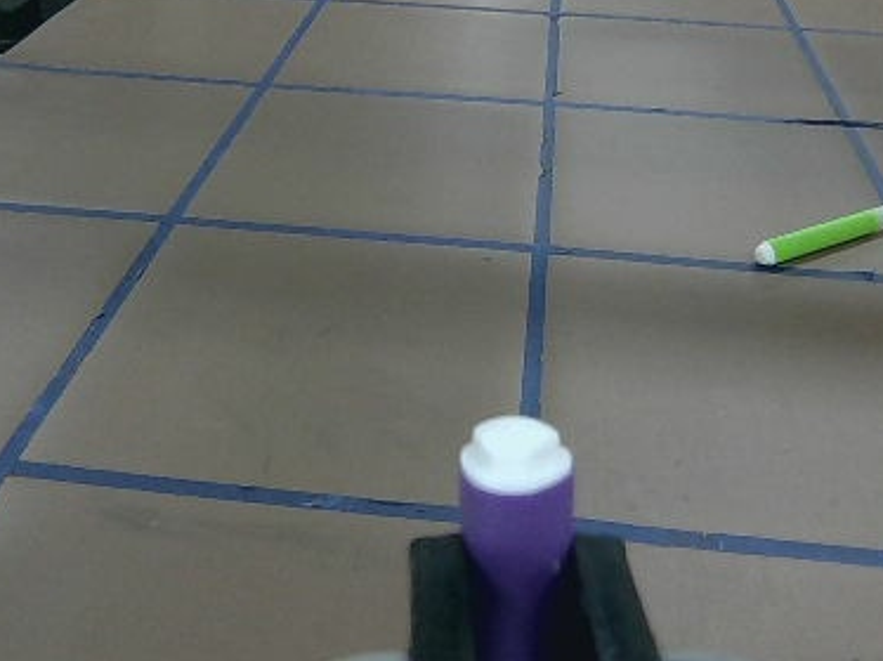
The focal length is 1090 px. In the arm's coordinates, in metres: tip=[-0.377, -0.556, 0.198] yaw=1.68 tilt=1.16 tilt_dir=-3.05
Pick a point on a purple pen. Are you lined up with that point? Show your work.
Purple pen: pixel (515, 463)
Where the gripper would land if it went straight down: (516, 606)
Error right in the picture: about -0.003 m
Error up in the picture: about -0.005 m (measured parallel to the ground, though from here the point appears above the landing spot)
Picture right, in the arm's axes = (cos(yaw), sin(yaw)) = (cos(1.68), sin(1.68)) = (-0.109, 0.994)
Picture up, in the arm's axes = (-sin(yaw), cos(yaw)) = (-0.994, -0.109)
Move = error right * picture right + error up * picture up = -0.003 * (-0.109, 0.994) + (-0.005) * (-0.994, -0.109) = (0.005, -0.002) m
Goal = tip + move = (-0.377, -0.556) + (0.005, -0.002) = (-0.372, -0.558) m
Distance to move = sqrt(0.005^2 + (-0.002)^2) = 0.005 m
Lined up (within 0.02 m)? 0.005 < 0.02, so yes
